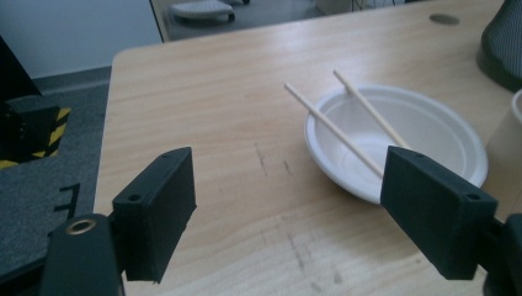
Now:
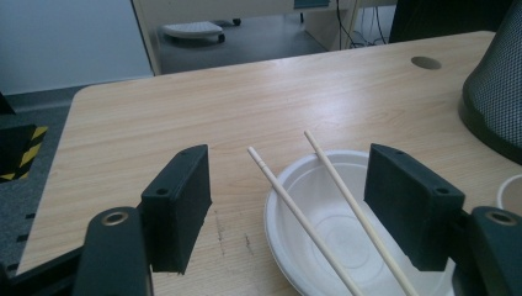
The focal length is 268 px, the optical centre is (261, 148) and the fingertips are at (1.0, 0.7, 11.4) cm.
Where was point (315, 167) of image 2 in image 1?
[346, 100]
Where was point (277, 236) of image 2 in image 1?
[318, 147]
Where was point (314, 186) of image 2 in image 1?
[344, 118]
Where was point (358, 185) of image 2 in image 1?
[390, 115]
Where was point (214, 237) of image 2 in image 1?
[257, 163]
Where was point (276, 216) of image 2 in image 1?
[315, 135]
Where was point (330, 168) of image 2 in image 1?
[361, 99]
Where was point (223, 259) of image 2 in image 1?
[267, 179]
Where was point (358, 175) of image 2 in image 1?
[386, 108]
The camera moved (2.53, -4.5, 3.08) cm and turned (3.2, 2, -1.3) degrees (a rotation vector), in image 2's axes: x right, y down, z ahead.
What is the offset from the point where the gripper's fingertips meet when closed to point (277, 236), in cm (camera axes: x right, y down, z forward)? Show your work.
Same point in image 1: (318, 147)
Lens distortion: small
With the camera's turn undone = (318, 147) rotated by (-3.2, -2, 1.3) degrees = (308, 163)
Disparity in y = 163 - 236 = -73 px
Pixels from centre = 163 - 148 = 15 px
Depth = (focal length × move down - pixels from centre × move ahead) / disparity = (268 × (-4.5) - 15 × 3.08) / (-73) = (-1206 - 46.2) / (-73) = -1252.2 / (-73) = 17.2 cm
Right of the camera = (x - centre x) × depth / focal length = (277 - 261) × 17.2 / 268 = 1.0 cm
Down from the camera = (y - centre y) × depth / focal length = (236 - 148) × 17.2 / 268 = 5.6 cm
From the fingertips = (right, down, depth) - fingertips = (1.0, 5.6, 17.2) - (1.0, 0.7, 11.4) = (0.0, 4.9, 5.8) cm
Between the fingers? no
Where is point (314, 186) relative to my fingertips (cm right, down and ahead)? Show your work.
Same point in image 1: (344, 118)
Lens distortion: small
With the camera's turn undone = (344, 118) rotated by (-3.2, -2, 1.3) degrees = (334, 135)
Disparity in y = 135 - 186 = -51 px
Pixels from centre = 135 - 148 = -13 px
Depth = (focal length × move down - pixels from centre × move ahead) / disparity = (268 × (-4.5) - (-13) × 3.08) / (-51) = (-1206 - (-40.04)) / (-51) = -1165.96 / (-51) = 22.9 cm
Right of the camera = (x - centre x) × depth / focal length = (314 - 261) × 22.9 / 268 = 4.5 cm
Down from the camera = (y - centre y) × depth / focal length = (186 - 148) × 22.9 / 268 = 3.2 cm
From the fingertips = (right, down, depth) - fingertips = (4.5, 3.2, 22.9) - (1.0, 0.7, 11.4) = (3.5, 2.5, 11.5) cm
Between the fingers? no
